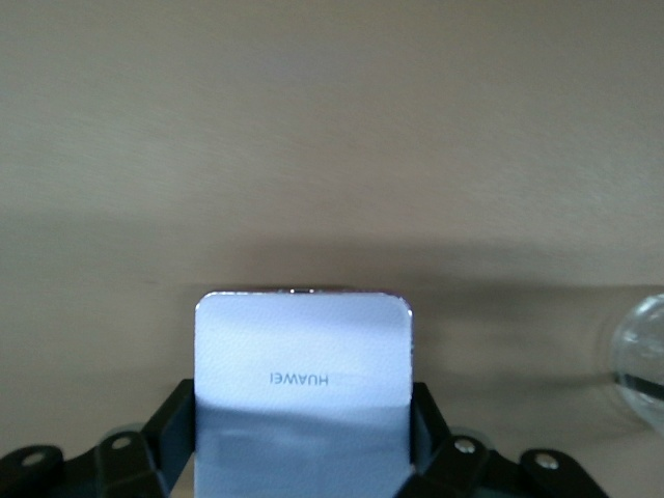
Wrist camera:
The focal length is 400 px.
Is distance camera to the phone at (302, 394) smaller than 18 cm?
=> yes
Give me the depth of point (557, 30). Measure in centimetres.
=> It's roughly 16.1 cm from the lens.
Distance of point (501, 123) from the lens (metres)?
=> Depth: 0.163 m.
